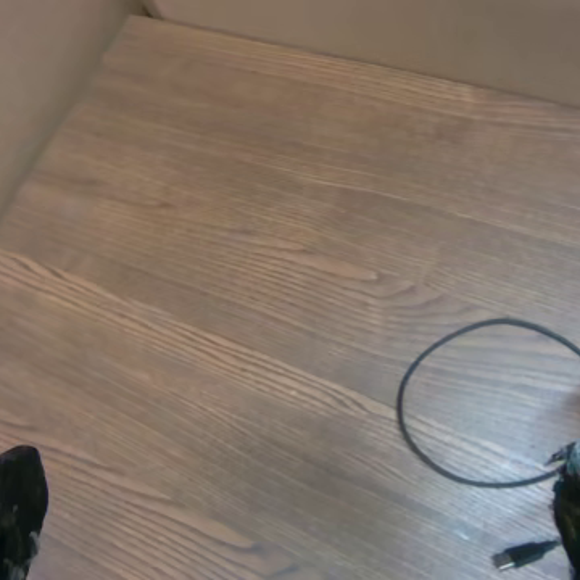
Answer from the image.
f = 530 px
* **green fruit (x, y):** no green fruit visible
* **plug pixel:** (521,555)
